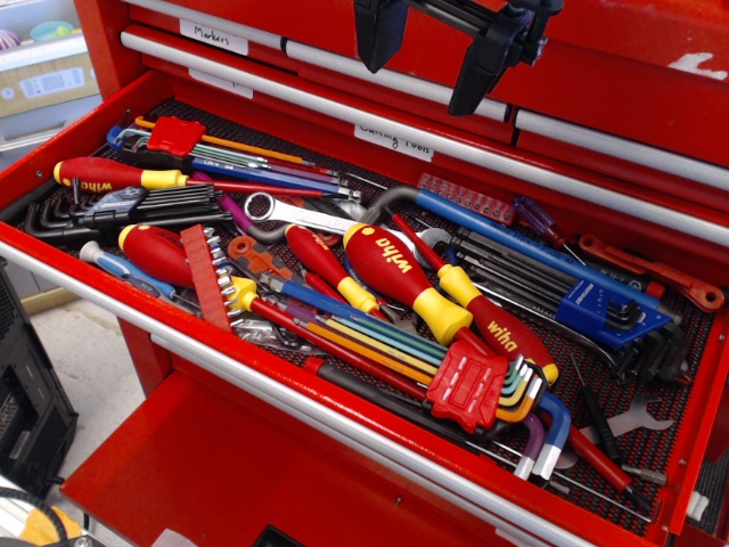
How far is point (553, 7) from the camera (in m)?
0.275
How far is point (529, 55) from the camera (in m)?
0.292
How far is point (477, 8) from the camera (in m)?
0.299
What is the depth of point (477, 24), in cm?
29.7
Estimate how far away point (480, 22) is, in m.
0.296
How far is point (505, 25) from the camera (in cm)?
28.8
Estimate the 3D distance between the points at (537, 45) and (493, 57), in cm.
1.8
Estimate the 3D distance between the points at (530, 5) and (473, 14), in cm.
2.9
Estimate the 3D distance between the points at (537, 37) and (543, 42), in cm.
0.6
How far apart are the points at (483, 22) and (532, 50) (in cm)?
2.4
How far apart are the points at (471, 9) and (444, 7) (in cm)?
1.2
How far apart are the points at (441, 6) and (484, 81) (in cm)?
3.8
